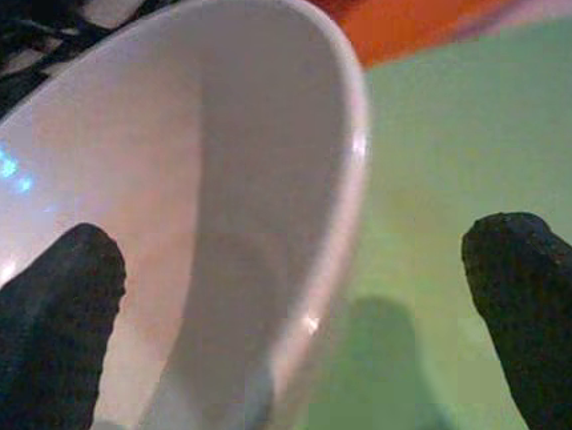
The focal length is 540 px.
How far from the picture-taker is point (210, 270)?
0.162 metres

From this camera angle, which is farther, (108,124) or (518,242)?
(108,124)

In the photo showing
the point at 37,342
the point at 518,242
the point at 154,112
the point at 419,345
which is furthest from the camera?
the point at 154,112

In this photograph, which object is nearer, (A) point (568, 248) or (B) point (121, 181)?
(A) point (568, 248)

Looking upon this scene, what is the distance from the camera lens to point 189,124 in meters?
0.170

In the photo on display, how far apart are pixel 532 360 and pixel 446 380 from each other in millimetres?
42

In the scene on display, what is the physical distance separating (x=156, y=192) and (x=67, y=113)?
0.135ft

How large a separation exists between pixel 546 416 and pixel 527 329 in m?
0.012

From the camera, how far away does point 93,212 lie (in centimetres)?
18.0

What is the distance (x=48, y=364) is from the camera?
6.8 cm

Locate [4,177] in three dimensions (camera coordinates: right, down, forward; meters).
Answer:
(-0.097, -0.013, 0.177)

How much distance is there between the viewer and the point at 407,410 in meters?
0.122

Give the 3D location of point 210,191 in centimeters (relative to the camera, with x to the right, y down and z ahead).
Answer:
(-2.4, -0.7, 17.0)

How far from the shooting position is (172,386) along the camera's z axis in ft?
0.488

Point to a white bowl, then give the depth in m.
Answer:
(153, 226), 0.178 m

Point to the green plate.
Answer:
[458,159]

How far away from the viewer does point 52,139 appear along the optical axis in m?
0.179

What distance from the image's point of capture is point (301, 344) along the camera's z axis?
76mm

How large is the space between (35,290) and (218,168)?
97 mm
